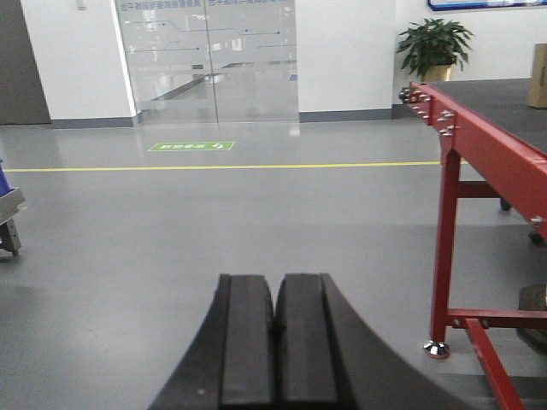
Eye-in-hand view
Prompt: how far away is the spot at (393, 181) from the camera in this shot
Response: Its depth is about 264.8 cm.

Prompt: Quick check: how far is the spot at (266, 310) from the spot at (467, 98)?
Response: That's roughly 130.2 cm.

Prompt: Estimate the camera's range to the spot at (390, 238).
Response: I'd say 198.1 cm.

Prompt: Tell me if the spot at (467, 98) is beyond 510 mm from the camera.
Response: Yes

